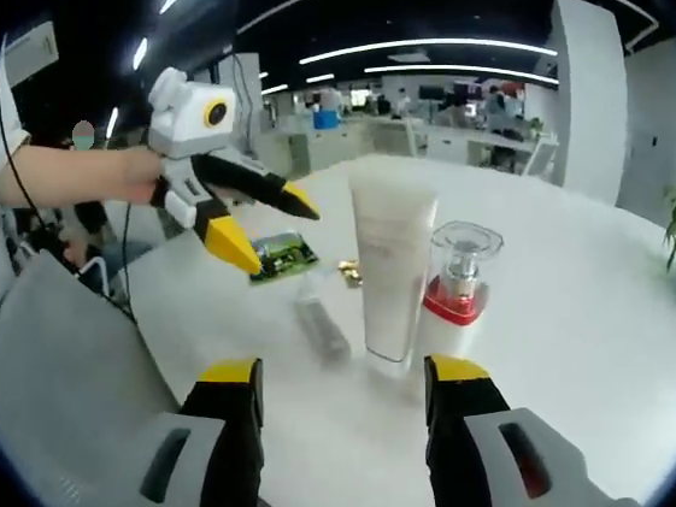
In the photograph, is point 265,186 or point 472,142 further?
point 472,142

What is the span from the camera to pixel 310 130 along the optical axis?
9.653 feet

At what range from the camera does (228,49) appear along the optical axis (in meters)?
0.41

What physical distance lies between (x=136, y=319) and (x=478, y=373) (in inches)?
18.41

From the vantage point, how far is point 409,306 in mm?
179

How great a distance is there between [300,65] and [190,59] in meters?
5.40

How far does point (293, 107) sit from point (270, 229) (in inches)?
218.03

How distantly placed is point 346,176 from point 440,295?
0.80 m

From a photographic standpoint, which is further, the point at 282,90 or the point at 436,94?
the point at 282,90

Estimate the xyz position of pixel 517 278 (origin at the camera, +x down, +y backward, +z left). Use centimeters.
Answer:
(4.2, -32.9, -28.2)

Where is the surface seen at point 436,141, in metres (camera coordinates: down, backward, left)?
(-1.047, -2.098, -0.921)

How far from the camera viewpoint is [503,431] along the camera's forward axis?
0.05 metres

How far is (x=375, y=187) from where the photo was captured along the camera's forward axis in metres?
0.15

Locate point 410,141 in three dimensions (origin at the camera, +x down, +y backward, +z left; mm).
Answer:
(-878, -1809, -564)

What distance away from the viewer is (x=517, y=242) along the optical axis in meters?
0.42

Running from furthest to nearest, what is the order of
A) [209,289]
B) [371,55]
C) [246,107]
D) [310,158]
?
1. [371,55]
2. [246,107]
3. [310,158]
4. [209,289]

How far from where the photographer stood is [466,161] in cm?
203.0

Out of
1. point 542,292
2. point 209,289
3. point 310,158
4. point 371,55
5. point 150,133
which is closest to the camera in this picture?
point 150,133

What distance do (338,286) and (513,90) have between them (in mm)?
6008

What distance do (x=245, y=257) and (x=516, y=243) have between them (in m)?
0.48

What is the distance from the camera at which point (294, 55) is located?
419.4cm

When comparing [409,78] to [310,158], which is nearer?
[310,158]

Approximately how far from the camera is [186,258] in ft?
1.59
